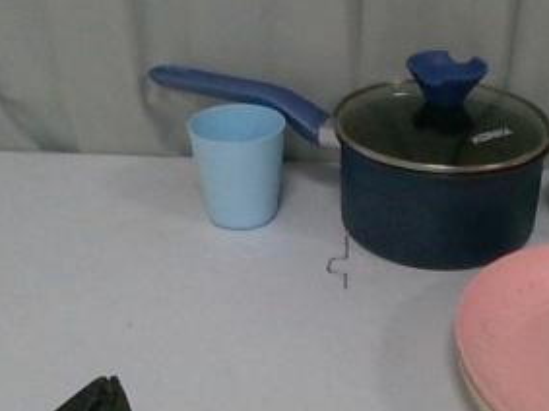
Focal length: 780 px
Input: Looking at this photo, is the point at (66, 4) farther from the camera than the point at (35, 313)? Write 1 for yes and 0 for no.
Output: 1
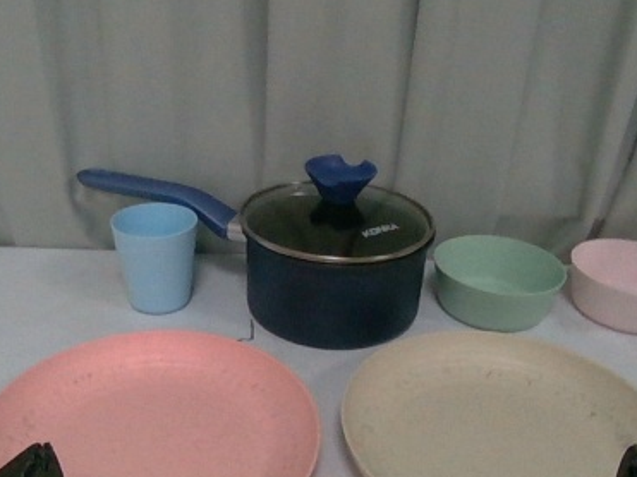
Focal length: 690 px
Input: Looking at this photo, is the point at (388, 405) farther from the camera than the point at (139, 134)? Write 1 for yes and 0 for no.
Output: 0
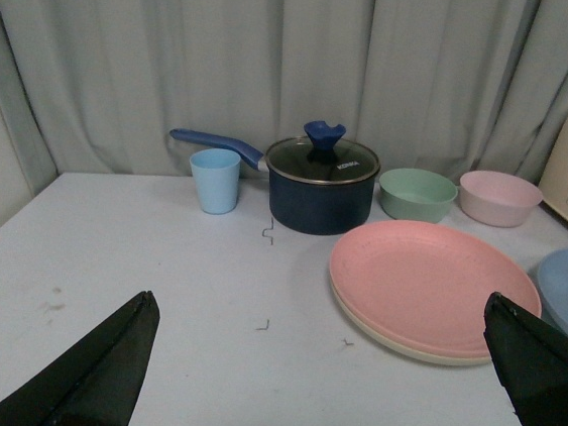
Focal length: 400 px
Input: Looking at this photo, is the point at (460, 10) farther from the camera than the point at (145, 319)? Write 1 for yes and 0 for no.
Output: 1
